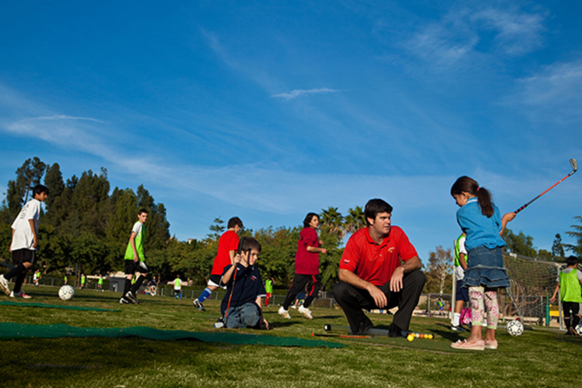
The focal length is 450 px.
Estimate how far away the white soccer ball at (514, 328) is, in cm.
835.9
